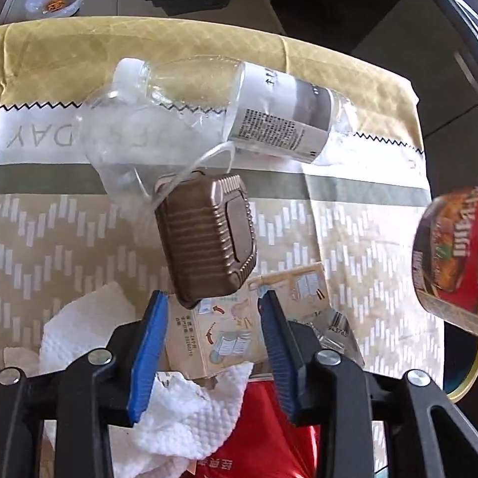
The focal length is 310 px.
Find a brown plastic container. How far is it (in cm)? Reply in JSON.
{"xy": [211, 237], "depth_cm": 13.9}
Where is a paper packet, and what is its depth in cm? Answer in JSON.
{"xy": [217, 332], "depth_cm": 18.0}
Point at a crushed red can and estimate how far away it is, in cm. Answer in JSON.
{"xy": [255, 471], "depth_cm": 11.5}
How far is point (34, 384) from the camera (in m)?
0.068
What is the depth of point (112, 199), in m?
0.197
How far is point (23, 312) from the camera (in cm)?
16.3
